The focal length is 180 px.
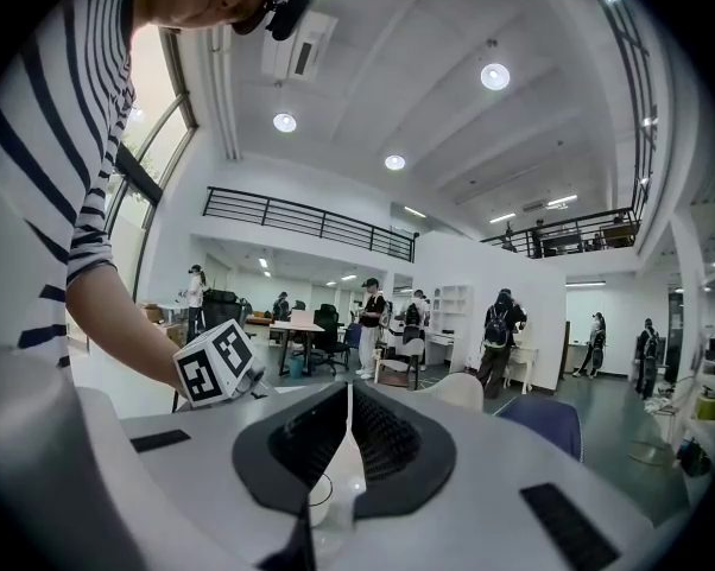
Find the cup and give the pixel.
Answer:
[320, 501]

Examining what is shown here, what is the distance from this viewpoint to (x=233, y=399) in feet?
0.53

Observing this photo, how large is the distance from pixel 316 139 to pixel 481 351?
249.25 inches

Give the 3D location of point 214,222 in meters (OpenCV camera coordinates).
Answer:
(-3.208, -1.453, 3.267)

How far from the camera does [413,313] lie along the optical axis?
311.0cm

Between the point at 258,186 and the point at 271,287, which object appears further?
the point at 271,287

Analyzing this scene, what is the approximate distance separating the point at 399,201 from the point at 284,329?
15.276 feet

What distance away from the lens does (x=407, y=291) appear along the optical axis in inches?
213.30

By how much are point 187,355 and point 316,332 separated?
2.97 m

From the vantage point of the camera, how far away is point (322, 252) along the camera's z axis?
14.100 ft

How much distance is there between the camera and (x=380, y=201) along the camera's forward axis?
16.314 feet

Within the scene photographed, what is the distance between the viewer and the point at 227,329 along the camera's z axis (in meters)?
0.18

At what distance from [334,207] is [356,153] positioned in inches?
71.49

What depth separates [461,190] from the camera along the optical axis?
5.12m

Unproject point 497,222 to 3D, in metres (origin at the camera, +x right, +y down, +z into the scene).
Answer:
(5.094, -2.320, 5.480)

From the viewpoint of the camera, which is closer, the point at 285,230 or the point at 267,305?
the point at 285,230

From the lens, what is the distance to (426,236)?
4.72 meters
